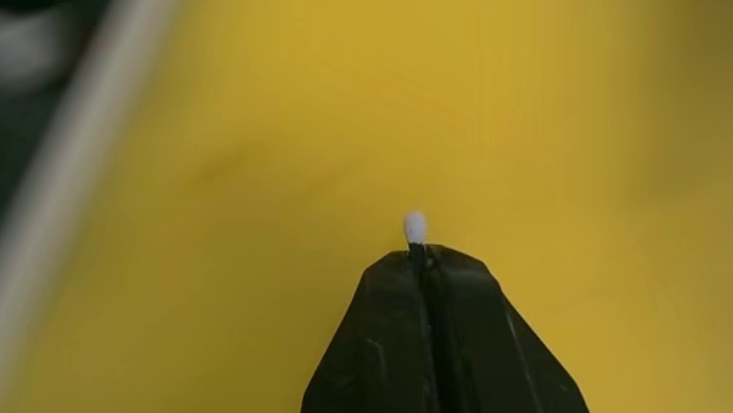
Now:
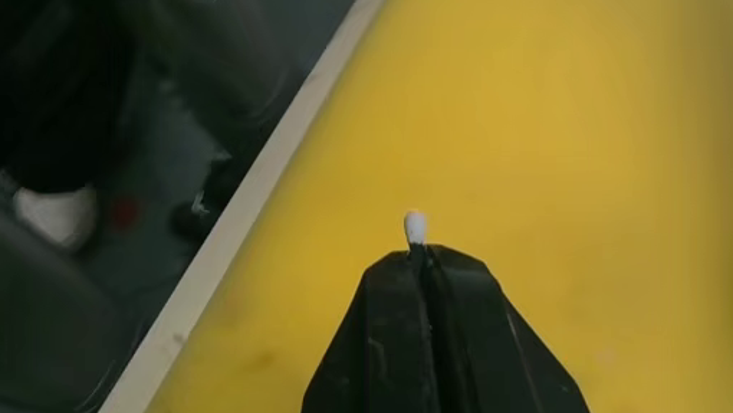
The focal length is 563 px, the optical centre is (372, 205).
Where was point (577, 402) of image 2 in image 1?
on the gripper
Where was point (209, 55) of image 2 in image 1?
out of view
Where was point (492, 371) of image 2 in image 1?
on the gripper
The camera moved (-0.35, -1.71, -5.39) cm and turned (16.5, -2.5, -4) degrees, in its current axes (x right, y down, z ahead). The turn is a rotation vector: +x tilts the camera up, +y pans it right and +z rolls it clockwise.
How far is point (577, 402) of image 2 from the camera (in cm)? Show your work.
Same point in image 1: it moves with the camera, so can't triangulate
Estimated depth ≈ 6.5 cm
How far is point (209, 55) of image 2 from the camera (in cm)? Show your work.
Same point in image 1: out of view, so can't triangulate
Estimated depth ≈ 38.7 cm
